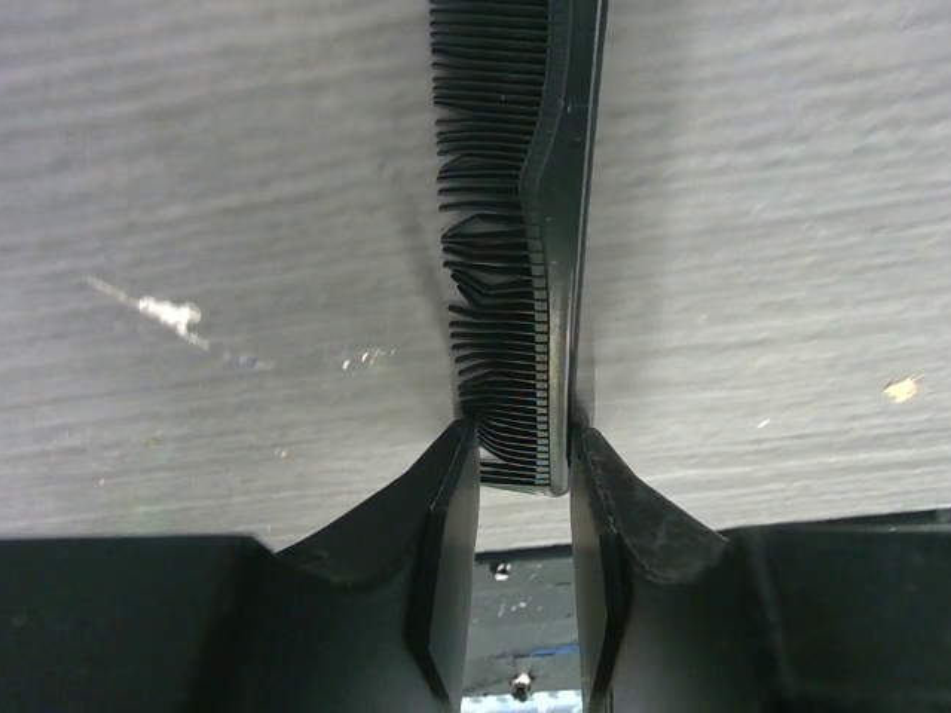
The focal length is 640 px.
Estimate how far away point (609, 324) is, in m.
0.129
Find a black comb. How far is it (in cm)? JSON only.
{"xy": [516, 48], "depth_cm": 9.1}
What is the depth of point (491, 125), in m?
0.099
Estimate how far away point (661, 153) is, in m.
0.103
